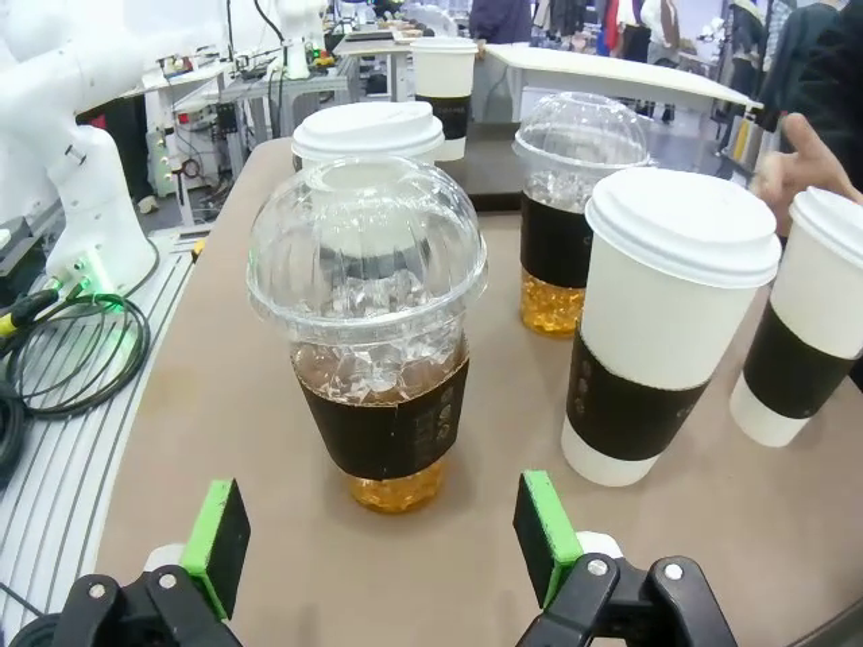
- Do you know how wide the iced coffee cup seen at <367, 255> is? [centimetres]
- 8.0 cm
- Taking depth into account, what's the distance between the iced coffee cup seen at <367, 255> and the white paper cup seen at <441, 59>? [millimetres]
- 509 mm
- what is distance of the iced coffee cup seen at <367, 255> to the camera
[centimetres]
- 14.6 cm
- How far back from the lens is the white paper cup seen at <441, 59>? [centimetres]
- 54.2 cm
